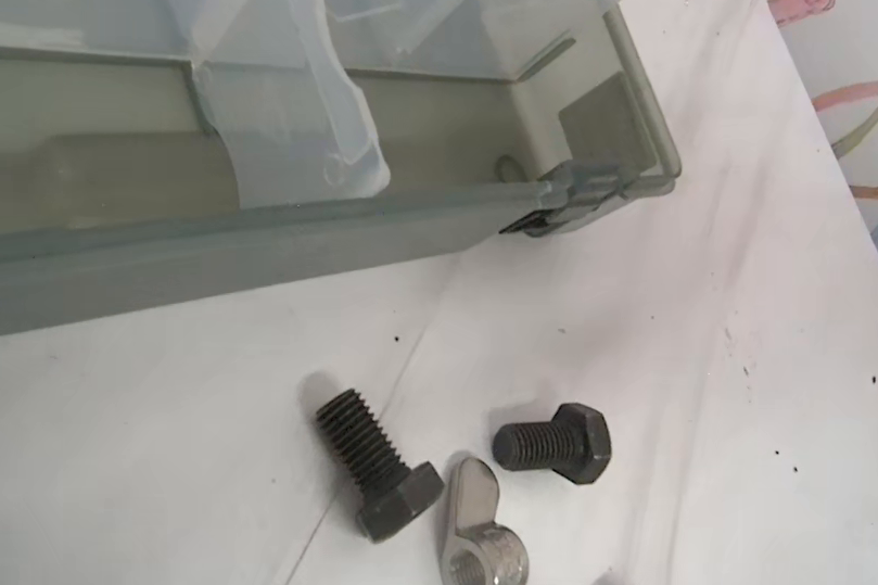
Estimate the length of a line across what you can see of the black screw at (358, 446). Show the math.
Real size ≈ 3.4 cm
Endpoints: (327, 404), (413, 519)
Size in the image = √((413 - 327)² + (519 - 404)²) = 144 px
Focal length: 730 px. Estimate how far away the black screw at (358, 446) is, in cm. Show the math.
Depth = focal length · real size / size in the image = 730 · 3.4 / 144 = 17.2 cm
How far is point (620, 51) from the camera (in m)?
0.261
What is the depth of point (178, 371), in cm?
17.0
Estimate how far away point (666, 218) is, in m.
0.343
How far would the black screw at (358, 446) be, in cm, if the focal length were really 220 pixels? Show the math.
Depth = focal length · real size / size in the image = 220 · 3.4 / 144 = 5.2 cm
